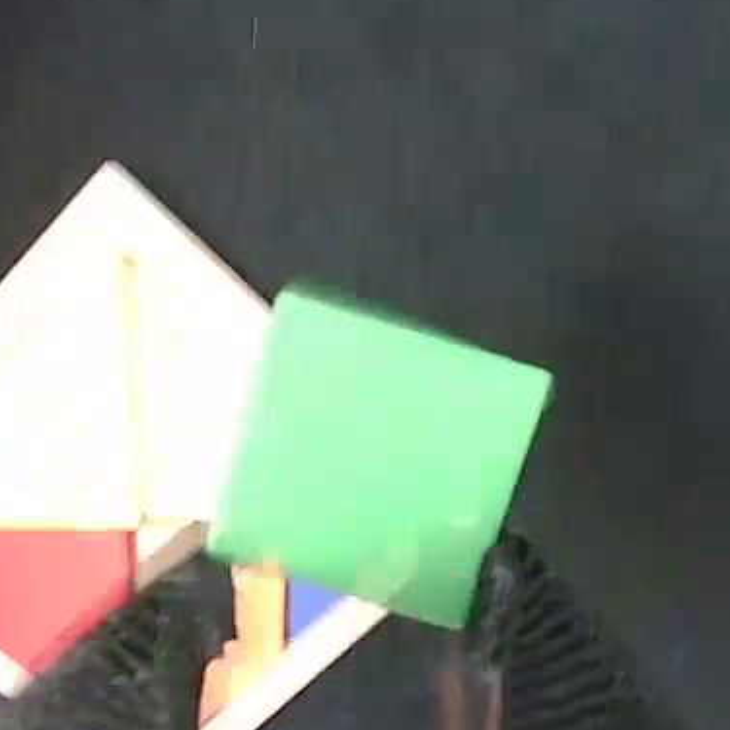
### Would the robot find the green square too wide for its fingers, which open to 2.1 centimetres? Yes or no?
yes

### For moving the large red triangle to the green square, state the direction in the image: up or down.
up

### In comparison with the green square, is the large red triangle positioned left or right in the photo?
left

